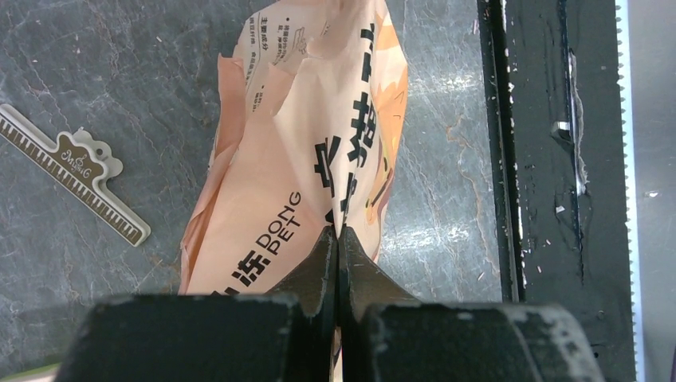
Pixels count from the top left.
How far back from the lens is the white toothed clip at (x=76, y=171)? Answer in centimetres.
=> 26.8cm
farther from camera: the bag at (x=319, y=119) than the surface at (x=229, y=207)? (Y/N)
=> N
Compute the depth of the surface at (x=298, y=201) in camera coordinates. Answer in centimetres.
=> 15.3cm
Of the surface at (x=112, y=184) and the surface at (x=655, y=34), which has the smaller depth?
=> the surface at (x=112, y=184)
